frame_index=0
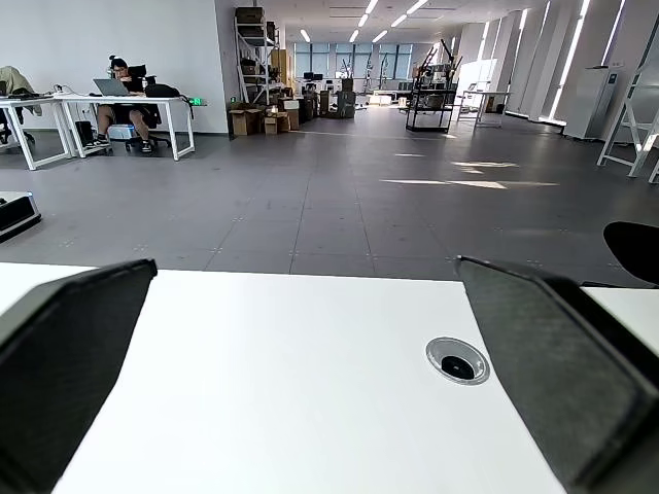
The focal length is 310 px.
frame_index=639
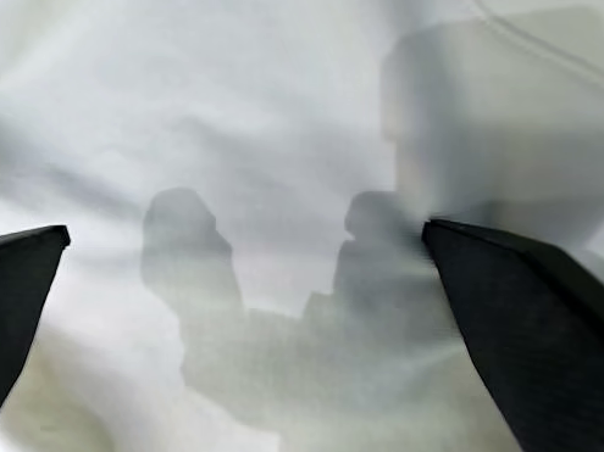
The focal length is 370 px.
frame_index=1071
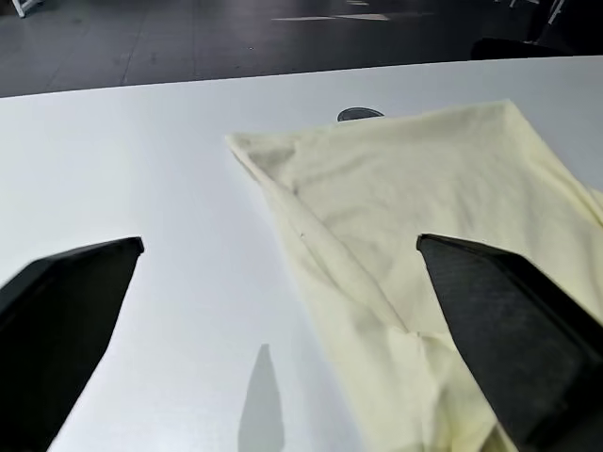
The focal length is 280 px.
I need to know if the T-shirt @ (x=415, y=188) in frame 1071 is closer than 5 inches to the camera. No.
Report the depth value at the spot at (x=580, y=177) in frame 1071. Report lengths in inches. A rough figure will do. About 12 inches.
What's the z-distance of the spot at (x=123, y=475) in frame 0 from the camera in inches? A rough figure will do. Roughly 9 inches from the viewpoint.
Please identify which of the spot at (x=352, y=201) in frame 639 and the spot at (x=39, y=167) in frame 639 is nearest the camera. The spot at (x=352, y=201) in frame 639 is closer to the camera.
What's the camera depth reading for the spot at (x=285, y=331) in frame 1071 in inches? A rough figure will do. Looks like 7 inches.
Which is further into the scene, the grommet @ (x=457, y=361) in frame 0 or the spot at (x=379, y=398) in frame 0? I think the grommet @ (x=457, y=361) in frame 0.
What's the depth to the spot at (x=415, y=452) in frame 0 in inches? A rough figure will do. I'd estimate 10 inches.
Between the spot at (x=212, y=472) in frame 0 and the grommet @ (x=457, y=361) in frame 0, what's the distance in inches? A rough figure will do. Somewhere around 10 inches.
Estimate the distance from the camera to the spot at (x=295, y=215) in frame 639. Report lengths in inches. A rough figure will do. About 4 inches.
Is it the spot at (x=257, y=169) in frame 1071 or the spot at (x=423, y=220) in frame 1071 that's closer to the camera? Going with the spot at (x=423, y=220) in frame 1071.
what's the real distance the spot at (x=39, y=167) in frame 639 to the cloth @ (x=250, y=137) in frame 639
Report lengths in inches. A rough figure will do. ~3 inches
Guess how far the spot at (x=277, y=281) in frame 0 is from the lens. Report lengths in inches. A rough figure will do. Around 18 inches.
